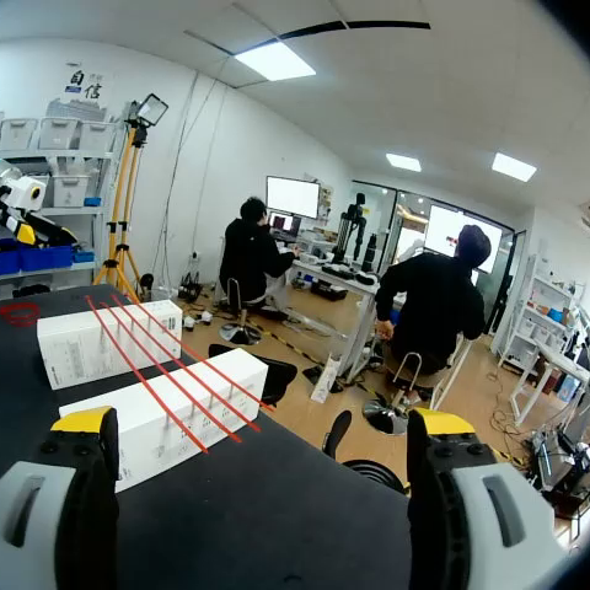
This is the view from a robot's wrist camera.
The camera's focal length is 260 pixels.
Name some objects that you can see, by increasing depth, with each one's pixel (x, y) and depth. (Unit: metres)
1. white box: [150, 444], 0.234 m
2. white box: [75, 349], 0.337 m
3. black chair: [374, 471], 0.681 m
4. black chair: [280, 375], 0.837 m
5. white box: [69, 191], 1.282 m
6. white box: [95, 135], 1.291 m
7. computer monitor: [294, 197], 2.392 m

